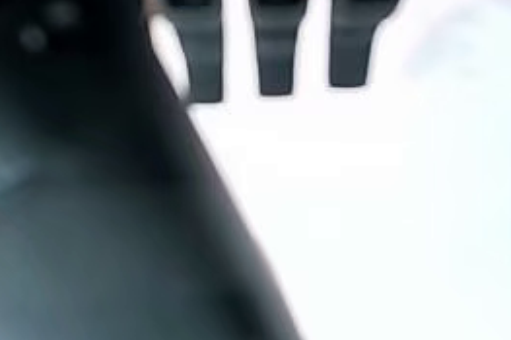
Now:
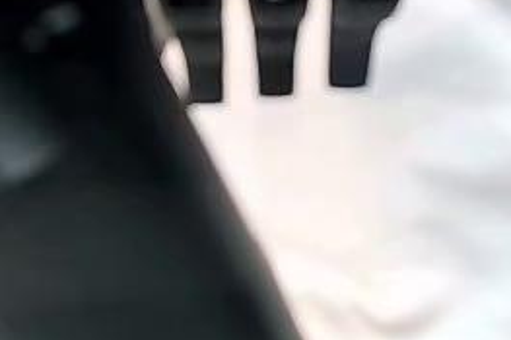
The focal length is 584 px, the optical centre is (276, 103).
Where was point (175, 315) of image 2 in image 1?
on the gripper
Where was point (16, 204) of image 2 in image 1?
on the gripper
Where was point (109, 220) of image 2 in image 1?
on the gripper
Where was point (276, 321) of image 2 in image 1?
on the gripper
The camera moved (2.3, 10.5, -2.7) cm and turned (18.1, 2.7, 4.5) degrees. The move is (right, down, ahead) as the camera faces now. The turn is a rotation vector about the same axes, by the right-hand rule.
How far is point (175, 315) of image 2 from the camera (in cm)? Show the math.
Match in image 1: it moves with the camera, so can't triangulate
Depth by eye ≈ 7.1 cm
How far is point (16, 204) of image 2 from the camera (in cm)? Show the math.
Match in image 1: it moves with the camera, so can't triangulate
Depth by eye ≈ 6.2 cm
